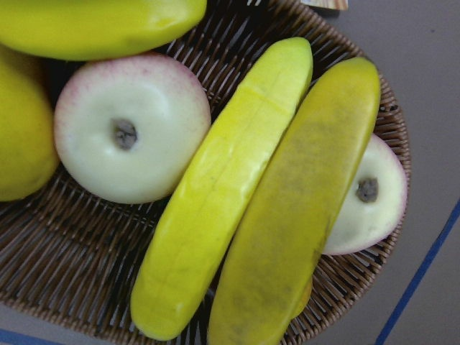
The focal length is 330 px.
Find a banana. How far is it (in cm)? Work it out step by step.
Pixel: (292, 208)
Endpoints: (257, 188), (333, 221)
Size in the image = sqrt((333 - 257)**2 + (221 - 188)**2) = 83 px
True size ~ 3.5 cm
Depth = focal length * true size / size in the image = 330 * 3.5 / 83 = 13.9 cm
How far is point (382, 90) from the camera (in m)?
0.21
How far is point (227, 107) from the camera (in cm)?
16.1
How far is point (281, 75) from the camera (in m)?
0.16
